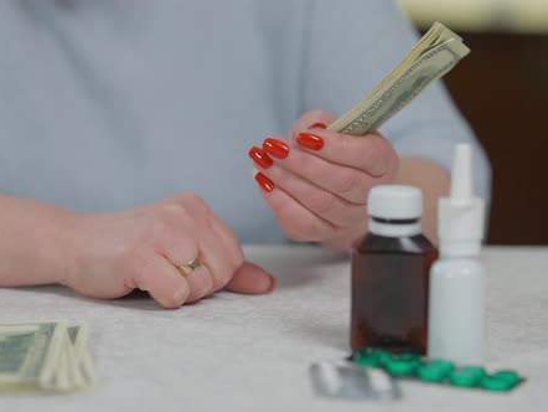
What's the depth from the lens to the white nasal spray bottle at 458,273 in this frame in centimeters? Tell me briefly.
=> It's 79.6 cm away.
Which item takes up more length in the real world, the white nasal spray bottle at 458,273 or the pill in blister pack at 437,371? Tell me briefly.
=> It's the white nasal spray bottle.
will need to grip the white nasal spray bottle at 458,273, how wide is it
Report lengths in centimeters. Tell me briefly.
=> Close to 2.6 cm.
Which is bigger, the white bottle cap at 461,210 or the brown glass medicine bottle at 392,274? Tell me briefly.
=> The brown glass medicine bottle, at its longest.
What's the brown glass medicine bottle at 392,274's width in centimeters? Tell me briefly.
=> Roughly 3.9 cm.
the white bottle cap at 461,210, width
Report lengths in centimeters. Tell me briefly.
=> Just about 2.2 cm.
